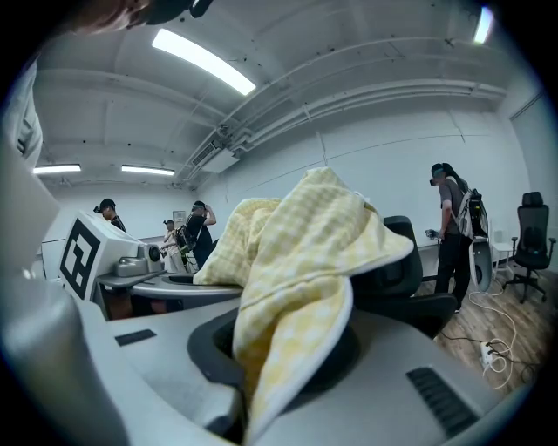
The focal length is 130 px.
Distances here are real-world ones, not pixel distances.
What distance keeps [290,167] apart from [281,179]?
10.77 inches

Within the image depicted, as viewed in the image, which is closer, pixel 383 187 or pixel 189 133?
pixel 383 187

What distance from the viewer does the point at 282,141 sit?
2273mm

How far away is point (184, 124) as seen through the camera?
66.17 inches

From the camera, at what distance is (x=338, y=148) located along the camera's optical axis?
1763mm

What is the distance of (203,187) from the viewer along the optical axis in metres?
3.934

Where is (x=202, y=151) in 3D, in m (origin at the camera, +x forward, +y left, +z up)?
(2.177, 1.515, 1.502)

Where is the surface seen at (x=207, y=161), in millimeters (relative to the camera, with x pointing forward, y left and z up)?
(2494, 1557, 1427)

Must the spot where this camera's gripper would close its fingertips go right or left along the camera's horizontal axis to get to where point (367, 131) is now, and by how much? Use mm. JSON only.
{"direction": "right", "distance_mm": 1340}

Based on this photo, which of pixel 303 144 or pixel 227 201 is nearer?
pixel 303 144

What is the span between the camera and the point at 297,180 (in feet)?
7.161

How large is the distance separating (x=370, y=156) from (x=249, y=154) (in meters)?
2.420

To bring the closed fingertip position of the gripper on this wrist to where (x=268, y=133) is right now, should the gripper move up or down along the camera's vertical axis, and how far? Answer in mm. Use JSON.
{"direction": "up", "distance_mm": 1605}

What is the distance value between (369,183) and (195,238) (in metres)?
2.639

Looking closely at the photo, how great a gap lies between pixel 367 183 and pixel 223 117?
2784 mm

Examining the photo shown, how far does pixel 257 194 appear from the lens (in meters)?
2.685

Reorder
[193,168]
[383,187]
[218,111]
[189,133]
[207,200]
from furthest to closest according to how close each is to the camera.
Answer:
1. [207,200]
2. [193,168]
3. [189,133]
4. [218,111]
5. [383,187]

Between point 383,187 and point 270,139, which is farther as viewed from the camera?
point 270,139

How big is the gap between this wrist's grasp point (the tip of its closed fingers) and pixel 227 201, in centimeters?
345.1

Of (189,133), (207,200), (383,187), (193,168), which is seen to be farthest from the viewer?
(207,200)

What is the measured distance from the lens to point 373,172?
153.9cm

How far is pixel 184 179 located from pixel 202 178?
0.576m

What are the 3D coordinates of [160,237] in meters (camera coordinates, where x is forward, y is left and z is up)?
(2.988, 3.374, -0.310)

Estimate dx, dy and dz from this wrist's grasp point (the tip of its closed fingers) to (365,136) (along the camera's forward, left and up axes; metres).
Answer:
(1.411, -1.306, 1.406)

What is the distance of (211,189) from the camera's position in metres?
3.664

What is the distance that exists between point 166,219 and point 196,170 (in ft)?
5.711

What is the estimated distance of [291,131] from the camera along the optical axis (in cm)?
214.9
